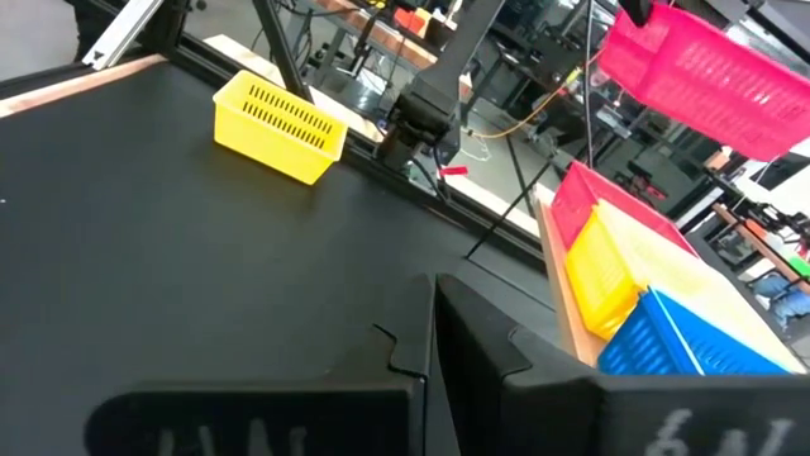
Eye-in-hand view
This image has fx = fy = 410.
> Ignore everything else; how wide is the yellow basket at (285, 147)? Tell me briefly.
It measures about 153 millimeters.
> Checking: how far is the yellow basket at (285, 147) from my camera right now? Tell me briefly.
493 millimeters or so.
> Which lies at the greater depth: the red perforated plastic basket at (586, 188) or the blue basket at (665, 342)? Tell me briefly.
The red perforated plastic basket is further.
